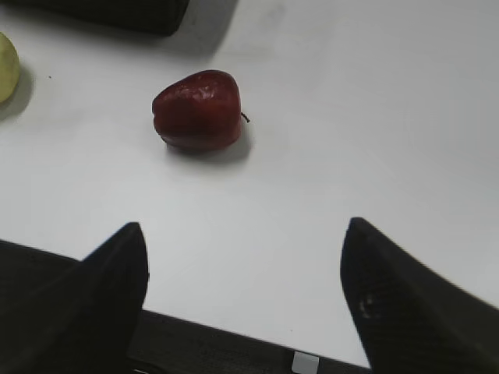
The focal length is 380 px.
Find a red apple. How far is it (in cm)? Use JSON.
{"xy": [197, 110], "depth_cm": 32.1}
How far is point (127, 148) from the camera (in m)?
0.369
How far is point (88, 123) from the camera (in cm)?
38.0
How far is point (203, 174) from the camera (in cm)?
36.0
